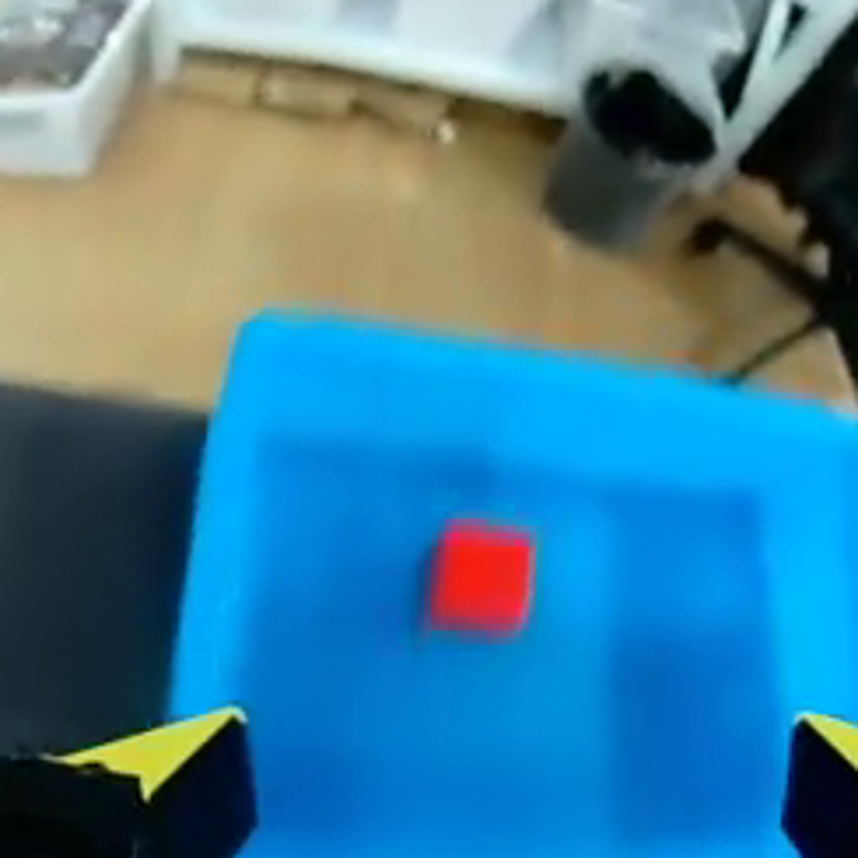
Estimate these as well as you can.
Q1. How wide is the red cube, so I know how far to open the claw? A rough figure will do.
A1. 3cm

